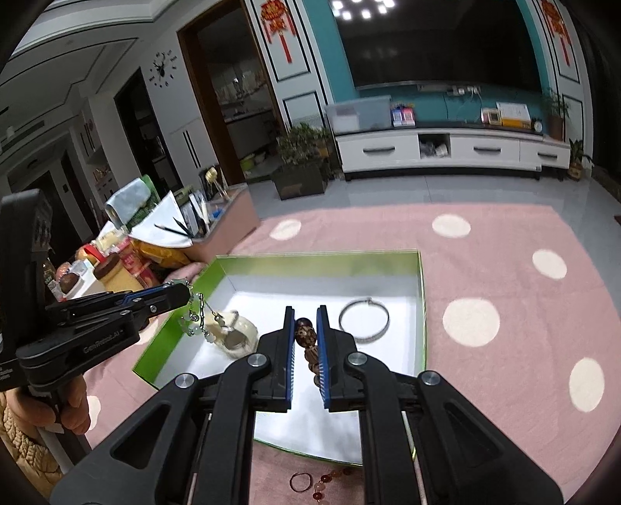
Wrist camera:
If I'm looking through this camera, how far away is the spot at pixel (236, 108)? 3405 mm.
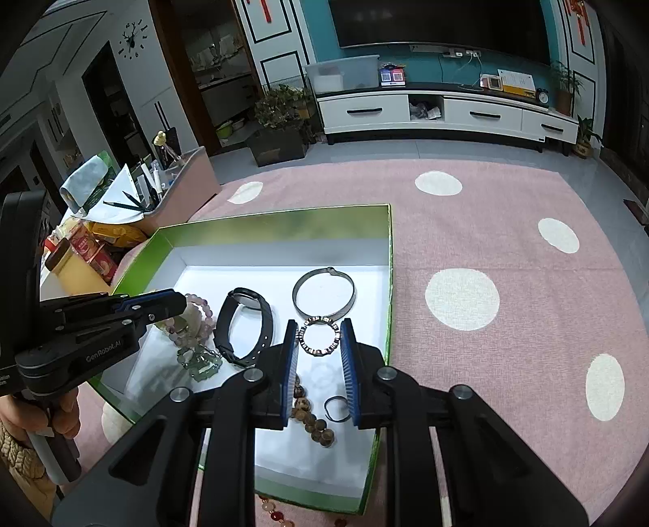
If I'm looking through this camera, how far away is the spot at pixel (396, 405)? 60 mm.
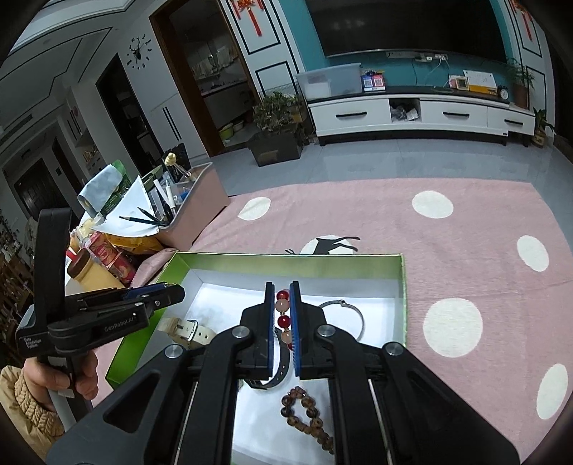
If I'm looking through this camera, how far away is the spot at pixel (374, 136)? 1494 mm.
